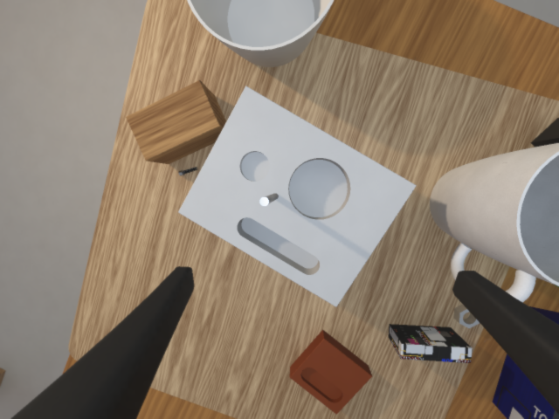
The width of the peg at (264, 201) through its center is 0.005 meters.
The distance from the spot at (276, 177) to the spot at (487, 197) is 0.151 meters.
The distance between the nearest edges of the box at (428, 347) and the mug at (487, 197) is 0.063 meters.
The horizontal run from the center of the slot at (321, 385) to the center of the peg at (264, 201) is 0.207 meters.
